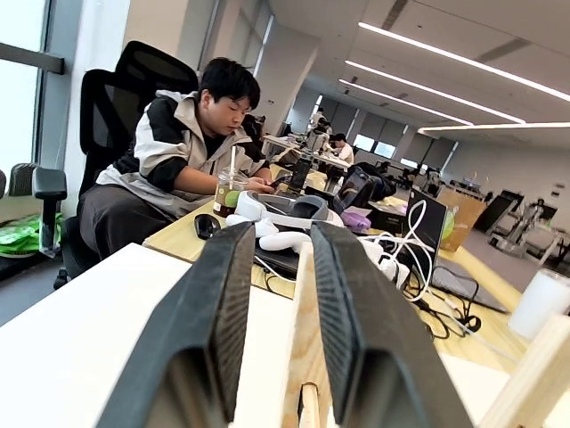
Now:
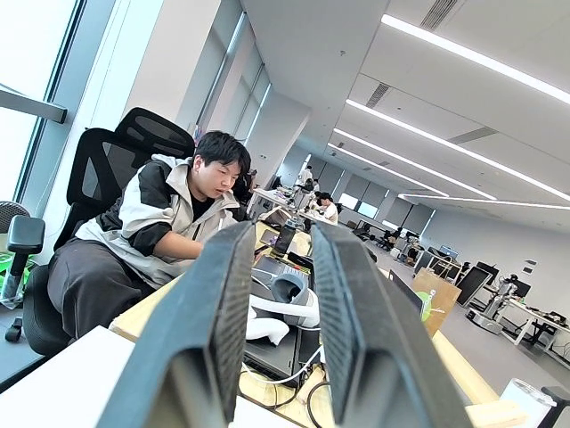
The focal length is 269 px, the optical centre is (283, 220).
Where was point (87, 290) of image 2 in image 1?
[115, 222]
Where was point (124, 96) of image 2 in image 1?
[117, 35]
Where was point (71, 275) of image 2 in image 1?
[98, 212]
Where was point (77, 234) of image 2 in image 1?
[98, 181]
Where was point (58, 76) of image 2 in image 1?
[50, 21]
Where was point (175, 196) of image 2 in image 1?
[187, 132]
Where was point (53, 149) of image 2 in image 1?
[59, 102]
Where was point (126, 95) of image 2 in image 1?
[120, 33]
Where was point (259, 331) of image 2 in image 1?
[282, 243]
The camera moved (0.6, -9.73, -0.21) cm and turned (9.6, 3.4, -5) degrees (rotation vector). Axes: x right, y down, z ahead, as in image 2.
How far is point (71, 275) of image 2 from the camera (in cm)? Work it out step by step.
Same point in image 1: (98, 212)
Lens distortion: small
With the camera's turn undone = (98, 212) rotated by (-9.6, -3.4, 5) degrees = (72, 240)
Disparity in y = 240 - 275 = -35 px
Pixels from centre = 240 - 220 = 20 px
Depth = (focal length × move down - pixels from centre × move ahead) / disparity = (269 × (-9.73) - 20 × (-0.21)) / (-35) = (-2617.37 - (-4.2)) / (-35) = -2613.17 / (-35) = 74.7 cm
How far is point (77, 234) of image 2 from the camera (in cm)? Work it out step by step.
Same point in image 1: (98, 181)
Lens distortion: small
With the camera's turn undone = (98, 181) rotated by (-9.6, -3.4, 5) degrees = (79, 209)
Disparity in y = 209 - 234 = -25 px
Pixels from centre = 209 - 220 = -11 px
Depth = (focal length × move down - pixels from centre × move ahead) / disparity = (269 × (-9.73) - (-11) × (-0.21)) / (-25) = (-2617.37 - 2.31) / (-25) = -2619.68 / (-25) = 104.8 cm
